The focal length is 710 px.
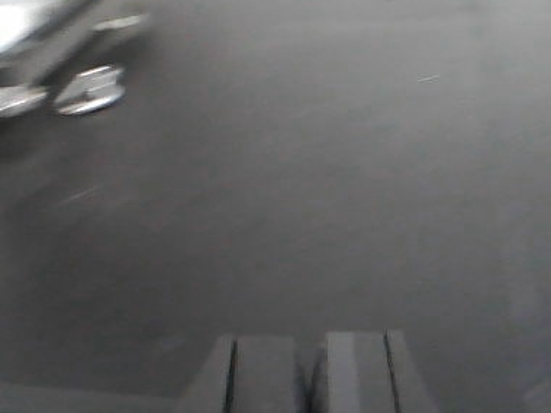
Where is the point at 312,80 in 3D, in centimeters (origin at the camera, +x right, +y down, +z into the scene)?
(3.4, -11.6, 65.3)

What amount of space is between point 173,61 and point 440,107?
0.29m

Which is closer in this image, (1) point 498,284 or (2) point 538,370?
(2) point 538,370

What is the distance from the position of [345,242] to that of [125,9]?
0.53 m

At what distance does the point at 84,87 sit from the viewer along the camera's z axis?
2.210ft

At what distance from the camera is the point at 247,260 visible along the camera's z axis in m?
0.42

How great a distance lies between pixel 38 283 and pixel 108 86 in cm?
29.4

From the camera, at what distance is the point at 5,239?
0.47 m

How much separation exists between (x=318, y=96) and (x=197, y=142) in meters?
0.12

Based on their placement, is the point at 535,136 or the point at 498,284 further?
the point at 535,136

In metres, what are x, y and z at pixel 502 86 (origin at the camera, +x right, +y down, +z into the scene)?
(0.192, -0.102, 0.599)

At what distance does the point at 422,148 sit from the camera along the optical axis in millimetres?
518

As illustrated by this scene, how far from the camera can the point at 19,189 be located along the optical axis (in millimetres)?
528

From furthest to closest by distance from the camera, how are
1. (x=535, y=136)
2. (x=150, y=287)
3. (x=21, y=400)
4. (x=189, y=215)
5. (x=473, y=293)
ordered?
(x=535, y=136), (x=189, y=215), (x=150, y=287), (x=473, y=293), (x=21, y=400)

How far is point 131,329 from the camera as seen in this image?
378 millimetres

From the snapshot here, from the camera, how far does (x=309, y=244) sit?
0.43 m

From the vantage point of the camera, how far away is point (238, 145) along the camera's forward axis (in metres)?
0.55

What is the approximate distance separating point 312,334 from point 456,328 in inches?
2.80

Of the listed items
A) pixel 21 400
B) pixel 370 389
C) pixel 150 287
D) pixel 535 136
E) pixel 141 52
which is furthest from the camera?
pixel 141 52

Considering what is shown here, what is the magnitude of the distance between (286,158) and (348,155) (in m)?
0.05

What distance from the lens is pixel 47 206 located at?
50.0cm

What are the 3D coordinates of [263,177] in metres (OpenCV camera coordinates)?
(-0.009, -0.020, 0.505)

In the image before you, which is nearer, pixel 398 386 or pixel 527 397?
pixel 398 386
